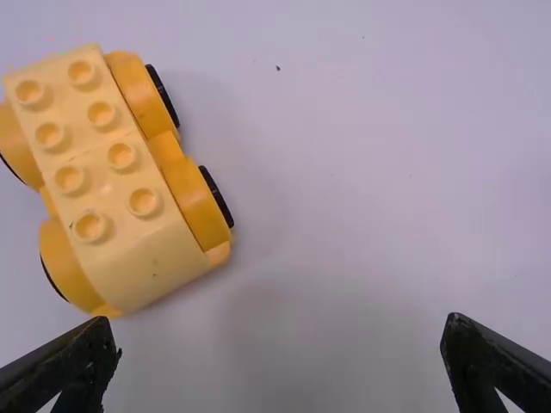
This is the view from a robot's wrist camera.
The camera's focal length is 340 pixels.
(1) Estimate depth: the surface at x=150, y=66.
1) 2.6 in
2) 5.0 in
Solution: 2
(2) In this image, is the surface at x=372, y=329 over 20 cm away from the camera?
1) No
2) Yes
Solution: 1
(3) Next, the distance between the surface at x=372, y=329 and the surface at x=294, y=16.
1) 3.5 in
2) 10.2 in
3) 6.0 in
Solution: 3
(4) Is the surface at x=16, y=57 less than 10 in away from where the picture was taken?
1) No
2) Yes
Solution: 2
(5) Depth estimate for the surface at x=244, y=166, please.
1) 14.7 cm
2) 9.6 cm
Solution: 1
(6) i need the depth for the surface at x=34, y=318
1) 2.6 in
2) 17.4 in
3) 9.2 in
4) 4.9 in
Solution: 4
